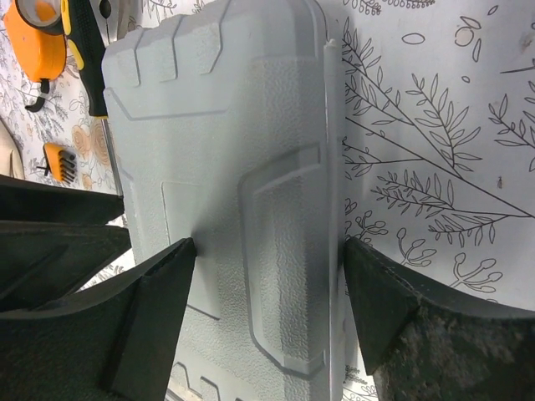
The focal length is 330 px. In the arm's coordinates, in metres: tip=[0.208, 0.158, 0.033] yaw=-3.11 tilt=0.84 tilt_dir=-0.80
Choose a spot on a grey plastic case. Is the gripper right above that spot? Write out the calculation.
Grey plastic case: at (226, 95)
Spot straight below the gripper: (268, 245)
Gap right in the picture ≈ -0.001 m
Gap up in the picture ≈ 0.064 m
Picture right, in the arm's axes = (cos(yaw), sin(yaw)) = (cos(-3.11), sin(-3.11)) = (-1.000, -0.032)
Picture up, in the arm's axes = (-sin(yaw), cos(yaw)) = (0.032, -1.000)
Move = gap right * picture right + gap up * picture up = -0.001 * (-1.000, -0.032) + 0.064 * (0.032, -1.000) = (0.003, -0.064) m
New position = tip + move = (0.208, 0.158) + (0.003, -0.064) = (0.211, 0.094) m
Distance to move = sqrt(0.003^2 + (-0.064)^2) = 0.064 m
Lined up (within 0.02 m)? 0.064 >= 0.02, so no
